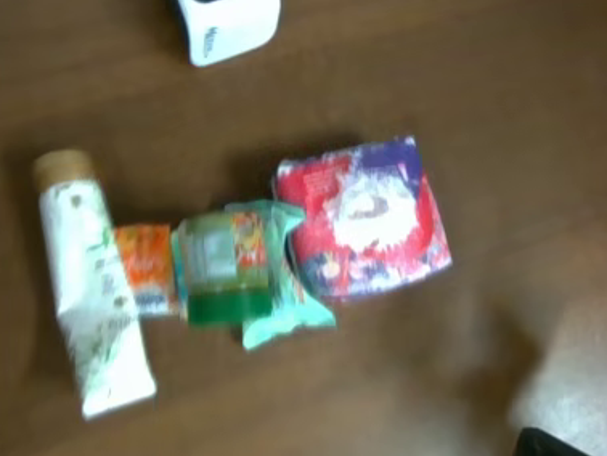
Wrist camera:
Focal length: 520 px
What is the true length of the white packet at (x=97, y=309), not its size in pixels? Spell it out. Two hundred seven millimetres
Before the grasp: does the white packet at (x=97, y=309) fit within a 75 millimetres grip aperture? Yes
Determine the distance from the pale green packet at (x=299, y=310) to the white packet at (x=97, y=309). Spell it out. One hundred sixty-four millimetres
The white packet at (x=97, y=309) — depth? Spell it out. Four hundred fifteen millimetres
